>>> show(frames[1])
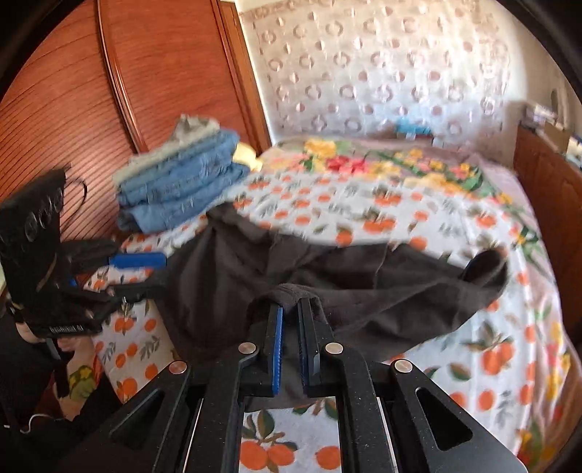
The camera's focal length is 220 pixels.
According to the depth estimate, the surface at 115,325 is 21 centimeters from the camera.
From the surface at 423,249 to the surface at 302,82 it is 198 centimeters.
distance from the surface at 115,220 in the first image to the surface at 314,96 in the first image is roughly 177 centimeters
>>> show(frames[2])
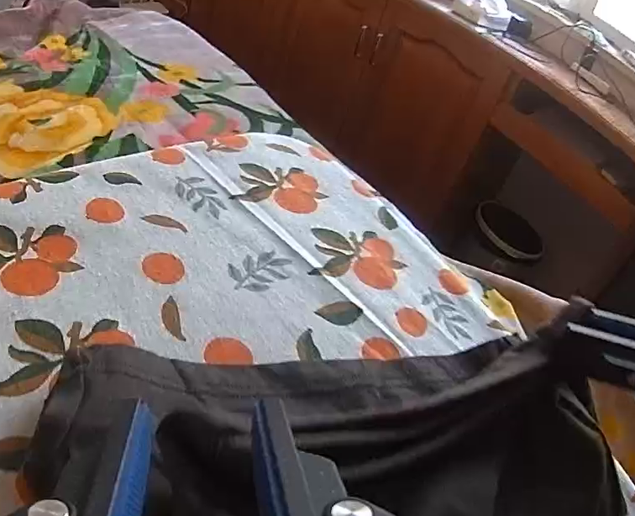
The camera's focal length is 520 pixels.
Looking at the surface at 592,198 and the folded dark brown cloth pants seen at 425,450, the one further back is the surface at 592,198.
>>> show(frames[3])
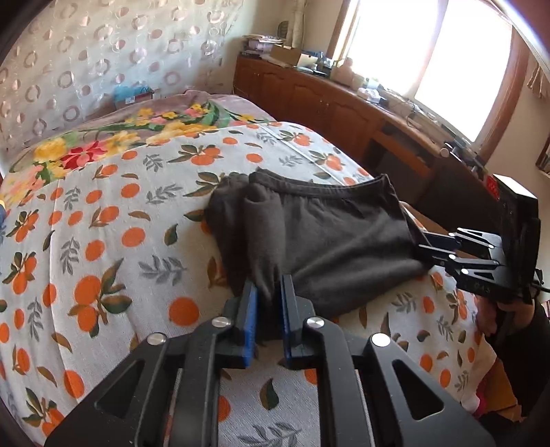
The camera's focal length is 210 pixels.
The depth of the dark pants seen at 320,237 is 17 centimeters.
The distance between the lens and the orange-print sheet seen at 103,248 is 13 centimeters.
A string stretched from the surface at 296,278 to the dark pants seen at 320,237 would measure 4 centimeters.
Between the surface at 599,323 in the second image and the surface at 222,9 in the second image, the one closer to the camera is the surface at 599,323 in the second image.
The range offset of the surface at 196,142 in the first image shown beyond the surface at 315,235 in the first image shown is 10 centimeters.
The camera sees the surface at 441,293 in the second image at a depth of 29 centimeters.
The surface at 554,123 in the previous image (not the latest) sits 113 centimeters from the camera.
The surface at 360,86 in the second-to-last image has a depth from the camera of 138 centimeters.
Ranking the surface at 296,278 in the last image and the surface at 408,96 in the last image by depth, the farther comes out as the surface at 408,96 in the last image.
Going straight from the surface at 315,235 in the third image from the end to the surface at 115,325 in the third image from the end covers 28 centimeters.
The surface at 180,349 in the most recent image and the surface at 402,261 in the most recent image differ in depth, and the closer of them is the surface at 180,349 in the most recent image.
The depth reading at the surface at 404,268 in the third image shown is 17 centimeters.
